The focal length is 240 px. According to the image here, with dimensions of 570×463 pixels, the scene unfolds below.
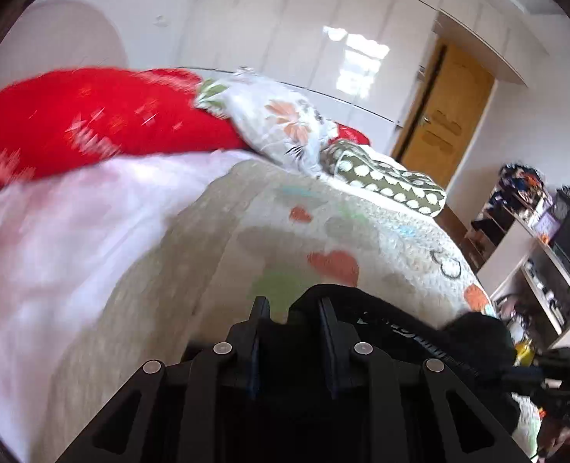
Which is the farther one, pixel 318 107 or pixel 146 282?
pixel 318 107

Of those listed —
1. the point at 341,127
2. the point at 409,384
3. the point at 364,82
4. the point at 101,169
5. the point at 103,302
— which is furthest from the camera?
the point at 364,82

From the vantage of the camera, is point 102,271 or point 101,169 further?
point 101,169

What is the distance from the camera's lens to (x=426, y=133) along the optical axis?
2221 millimetres

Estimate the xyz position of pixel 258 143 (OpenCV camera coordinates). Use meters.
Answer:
(-0.071, -0.235, 0.608)

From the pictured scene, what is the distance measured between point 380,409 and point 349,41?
2170mm

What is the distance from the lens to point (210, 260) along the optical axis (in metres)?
0.307

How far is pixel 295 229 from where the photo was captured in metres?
0.418

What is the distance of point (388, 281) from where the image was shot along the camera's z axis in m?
0.377

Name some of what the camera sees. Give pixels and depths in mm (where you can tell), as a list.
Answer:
- floral pillow [281,121]: 598 mm
- black pants [471,338]
- red pillow [96,117]
- green dotted pillow [389,183]: 668 mm
- wooden door [444,121]: 2100 mm

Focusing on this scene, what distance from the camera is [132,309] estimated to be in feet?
0.692

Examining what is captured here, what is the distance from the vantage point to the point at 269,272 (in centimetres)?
32.2

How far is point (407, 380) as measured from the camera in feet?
0.204

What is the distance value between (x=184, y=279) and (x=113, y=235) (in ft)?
0.441

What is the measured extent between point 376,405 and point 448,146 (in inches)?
124.04

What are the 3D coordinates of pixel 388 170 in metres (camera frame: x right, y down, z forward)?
(0.330, -0.198, 0.702)

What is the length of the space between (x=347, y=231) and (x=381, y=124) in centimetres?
182.5

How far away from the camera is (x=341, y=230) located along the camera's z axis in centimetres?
45.6
